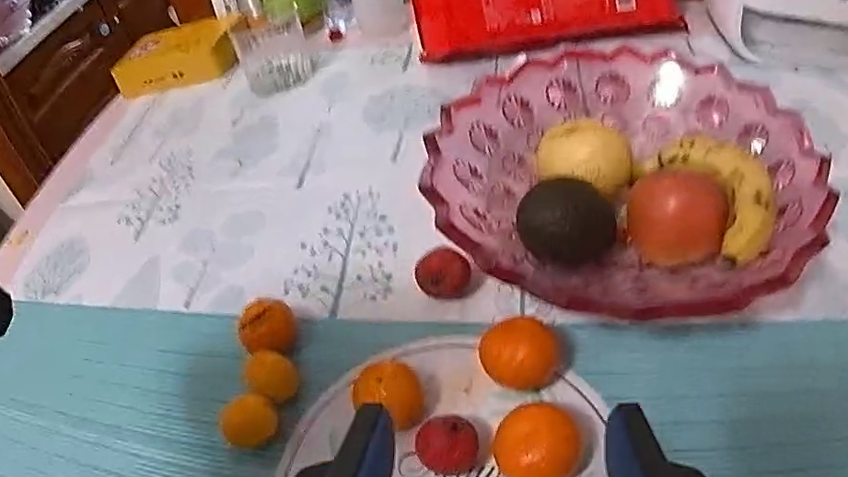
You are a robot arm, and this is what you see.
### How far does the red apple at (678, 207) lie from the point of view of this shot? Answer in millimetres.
I'd say 336 millimetres.

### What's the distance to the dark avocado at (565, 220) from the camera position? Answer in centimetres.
Depth: 32 centimetres.

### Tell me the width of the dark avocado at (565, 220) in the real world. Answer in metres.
Looks like 0.06 metres.

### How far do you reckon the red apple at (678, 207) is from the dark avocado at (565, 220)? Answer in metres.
It's about 0.08 metres.

